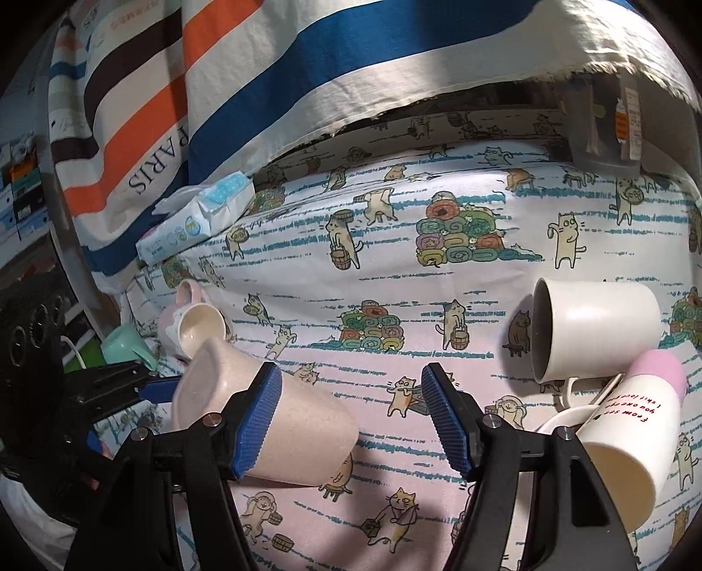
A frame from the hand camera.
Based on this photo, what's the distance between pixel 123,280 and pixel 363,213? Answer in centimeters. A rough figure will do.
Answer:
49 centimeters
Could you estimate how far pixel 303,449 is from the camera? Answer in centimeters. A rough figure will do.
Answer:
14 centimeters
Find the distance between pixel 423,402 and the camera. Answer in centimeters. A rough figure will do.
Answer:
20 centimeters
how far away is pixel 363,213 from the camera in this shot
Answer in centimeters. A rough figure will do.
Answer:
22 centimeters
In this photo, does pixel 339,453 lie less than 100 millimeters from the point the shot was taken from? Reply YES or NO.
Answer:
NO
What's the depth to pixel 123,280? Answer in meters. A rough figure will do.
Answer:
0.39 meters
